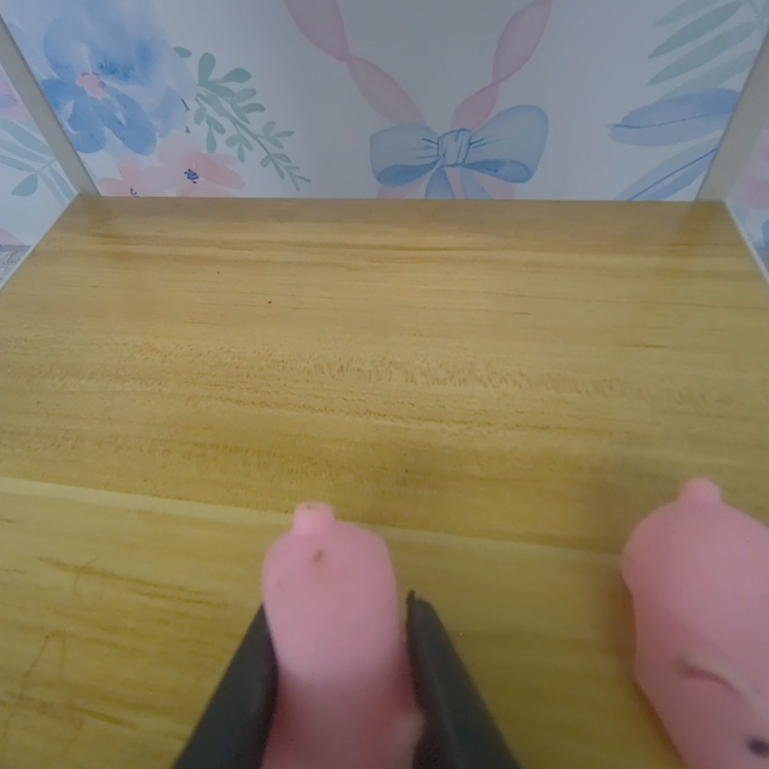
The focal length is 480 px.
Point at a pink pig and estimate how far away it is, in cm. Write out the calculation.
Location: (331, 576)
Edges: (272, 642), (406, 644)
Size in the image = √((406 − 272)² + (644 − 642)²) = 134 px
True size ≈ 2.2 cm
Depth = focal length × true size ÷ size in the image = 480 × 2.2 ÷ 134 = 7.9 cm
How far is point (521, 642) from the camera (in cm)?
10.6
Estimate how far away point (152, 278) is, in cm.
19.8
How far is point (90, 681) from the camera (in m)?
0.111
